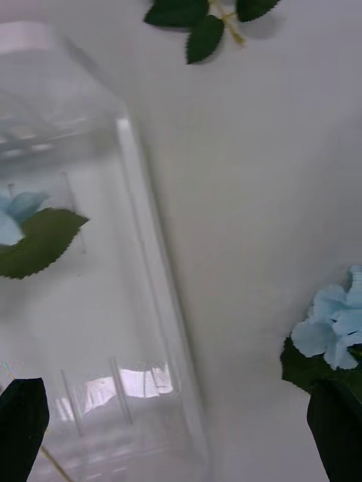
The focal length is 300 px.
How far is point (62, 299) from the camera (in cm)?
28.1
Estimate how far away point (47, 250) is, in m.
0.256
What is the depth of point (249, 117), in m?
0.283
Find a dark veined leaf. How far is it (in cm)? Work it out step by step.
Location: (207, 35)
Edges: (192, 62), (215, 17)
Apparent span = √((215 - 192)² + (62 - 17)²) = 51 px
Real span ≈ 4.4 cm
Distance = focal length · real span / apparent span = 300 · 4.4 / 51 = 25.9 cm
